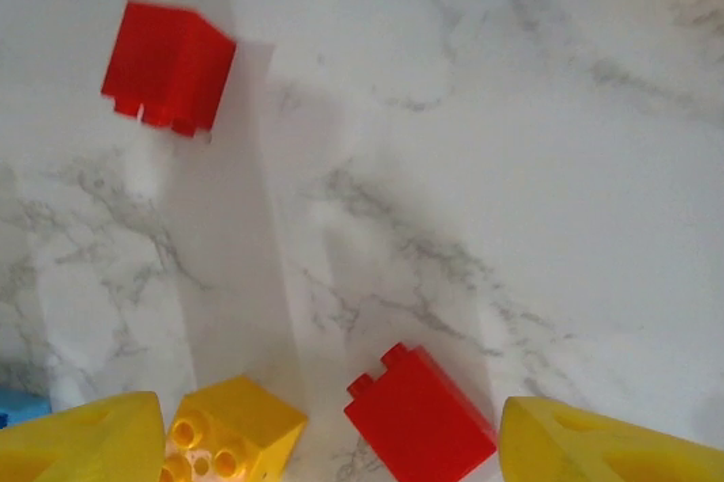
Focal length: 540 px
Operator: If I pad the canvas so the red brick @ (169, 67) ends up centred, which side needs the extra padding, left or right?
Robot: Left.
Operator: If you spun the picture half a turn, which of the red brick @ (169, 67) or the yellow brick @ (231, 450) would sit higher in the frame?
Robot: The yellow brick.
